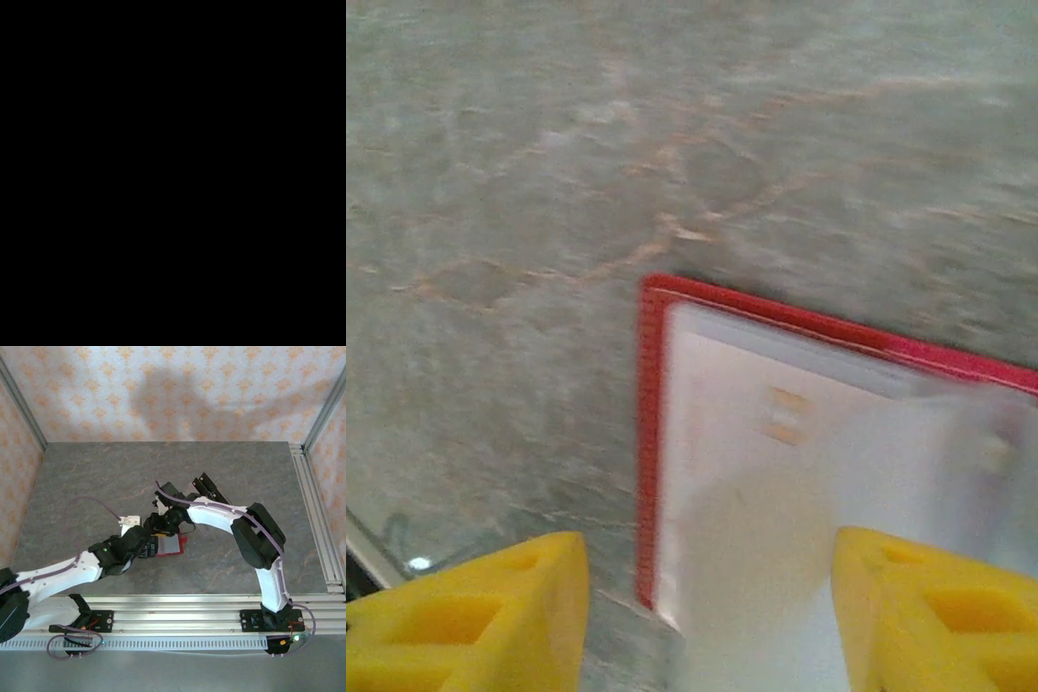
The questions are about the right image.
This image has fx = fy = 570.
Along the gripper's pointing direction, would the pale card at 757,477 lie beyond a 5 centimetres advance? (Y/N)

N

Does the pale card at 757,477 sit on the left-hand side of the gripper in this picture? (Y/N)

N

